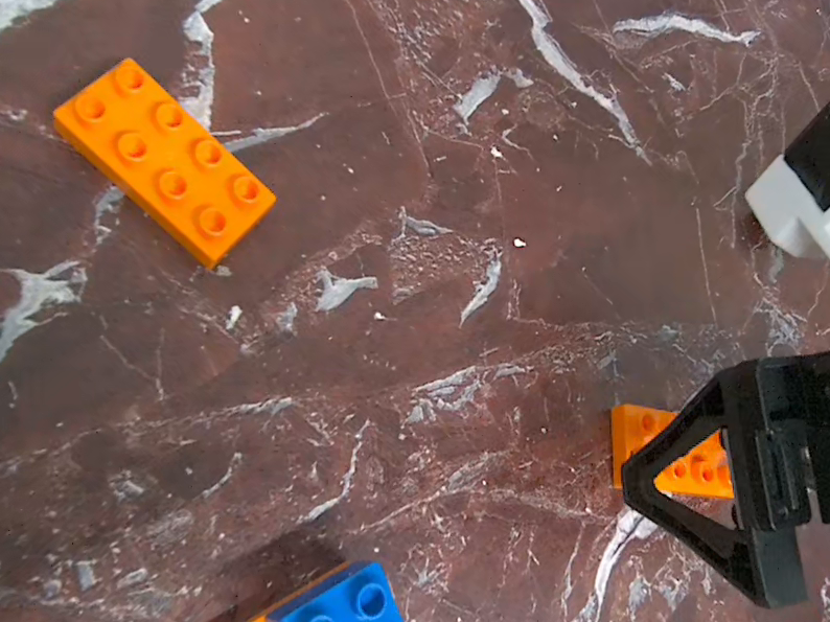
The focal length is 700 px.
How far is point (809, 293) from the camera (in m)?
0.40
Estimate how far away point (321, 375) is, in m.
0.25
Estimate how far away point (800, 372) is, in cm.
21.7
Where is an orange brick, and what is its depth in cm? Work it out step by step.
Location: (123, 123)
Edges: (129, 195), (197, 123)
Size in the image = √((197 - 129)² + (195 - 123)²) = 99 px
Physical size ≈ 3.2 cm
Depth = focal length · physical size / size in the image = 700 · 3.2 / 99 = 22.6 cm
